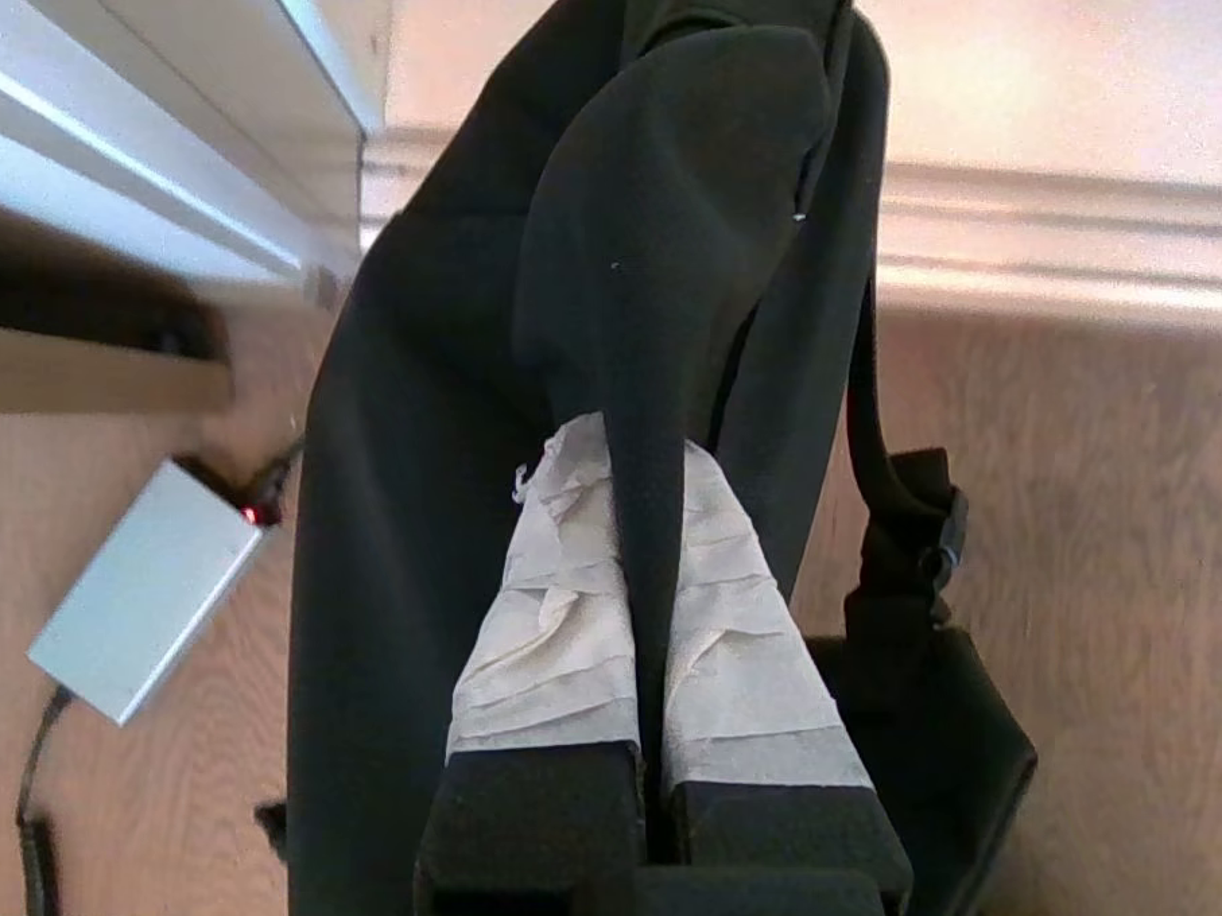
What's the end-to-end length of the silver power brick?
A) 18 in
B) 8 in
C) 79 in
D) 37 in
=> B)
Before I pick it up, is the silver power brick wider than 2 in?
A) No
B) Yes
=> B)
